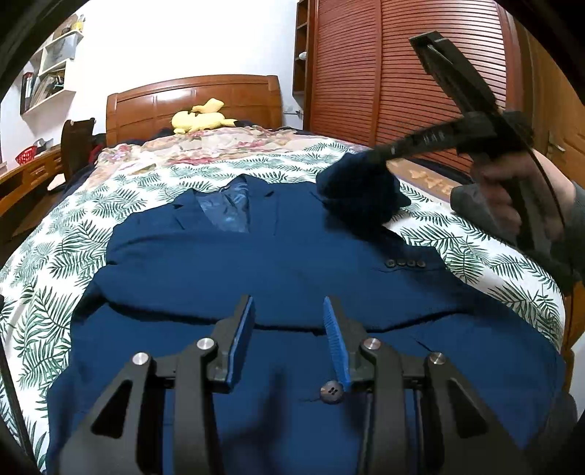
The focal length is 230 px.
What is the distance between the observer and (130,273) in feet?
0.697

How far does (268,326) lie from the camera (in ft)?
0.620

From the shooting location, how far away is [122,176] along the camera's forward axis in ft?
2.110

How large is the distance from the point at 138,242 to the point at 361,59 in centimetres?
133.3

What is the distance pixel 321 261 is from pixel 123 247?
0.274 m

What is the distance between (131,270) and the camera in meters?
0.217

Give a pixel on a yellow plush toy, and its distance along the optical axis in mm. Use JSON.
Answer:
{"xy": [199, 118], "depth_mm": 1283}

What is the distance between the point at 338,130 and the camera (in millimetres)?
1257

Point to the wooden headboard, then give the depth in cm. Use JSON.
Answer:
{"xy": [194, 98], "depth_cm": 132.8}

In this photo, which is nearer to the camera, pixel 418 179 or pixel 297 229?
pixel 297 229

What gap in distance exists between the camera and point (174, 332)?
172 millimetres

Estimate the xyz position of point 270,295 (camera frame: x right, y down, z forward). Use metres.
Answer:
(-0.020, 0.053, 0.223)

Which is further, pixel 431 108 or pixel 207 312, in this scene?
pixel 431 108

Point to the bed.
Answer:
(55, 262)

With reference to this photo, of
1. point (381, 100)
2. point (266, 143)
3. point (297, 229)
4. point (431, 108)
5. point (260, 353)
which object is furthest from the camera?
point (266, 143)

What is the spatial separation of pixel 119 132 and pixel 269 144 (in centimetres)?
120.6

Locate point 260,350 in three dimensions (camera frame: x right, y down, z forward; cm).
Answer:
(-2.4, 8.7, 16.6)

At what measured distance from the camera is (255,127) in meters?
1.451

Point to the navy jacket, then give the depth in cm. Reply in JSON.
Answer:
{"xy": [278, 278], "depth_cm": 24.9}

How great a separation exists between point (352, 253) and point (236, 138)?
47.94 inches

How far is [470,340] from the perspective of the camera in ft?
0.491
